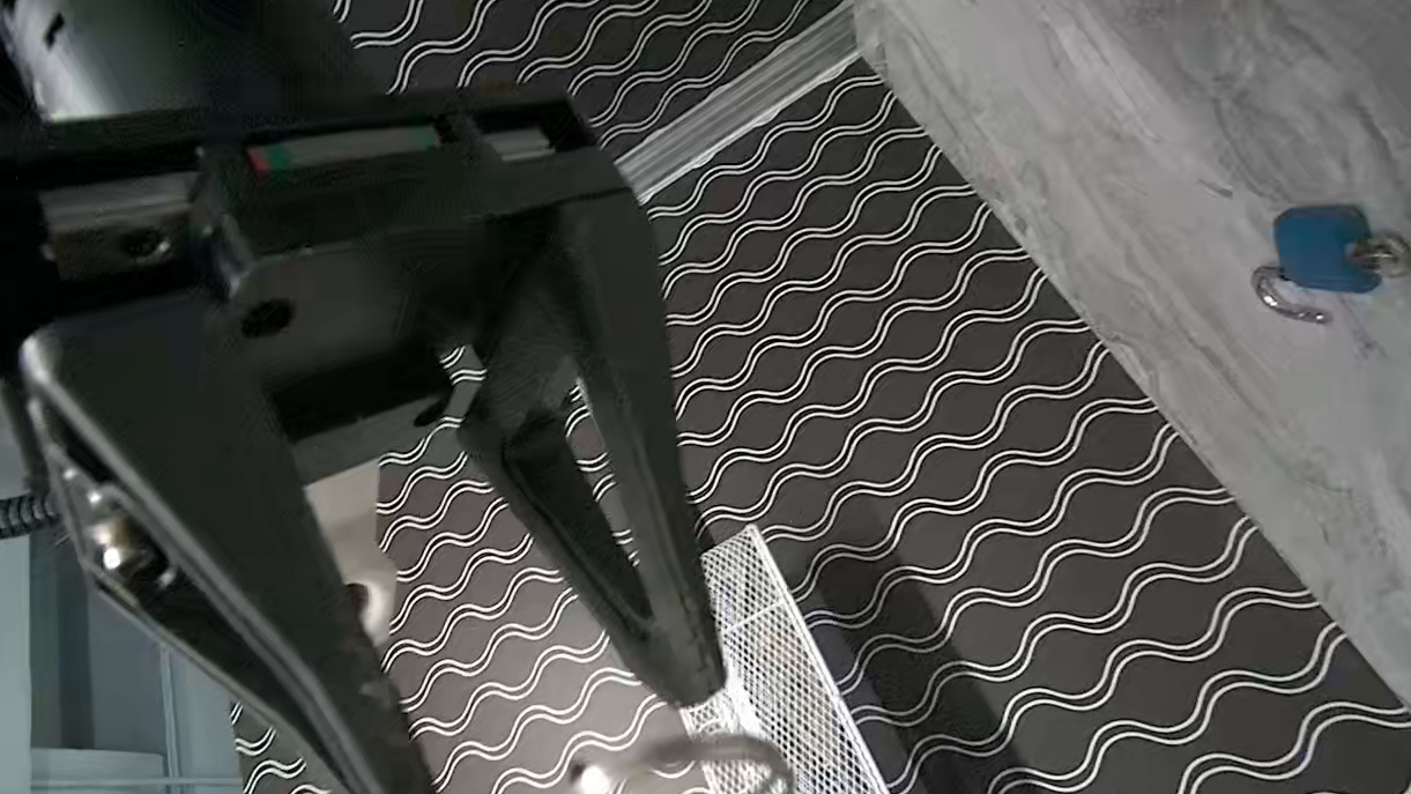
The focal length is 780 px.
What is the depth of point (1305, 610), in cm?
54.9
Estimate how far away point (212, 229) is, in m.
0.10
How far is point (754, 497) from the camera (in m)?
0.74
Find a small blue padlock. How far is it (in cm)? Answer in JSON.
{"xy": [1339, 258], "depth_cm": 35.1}
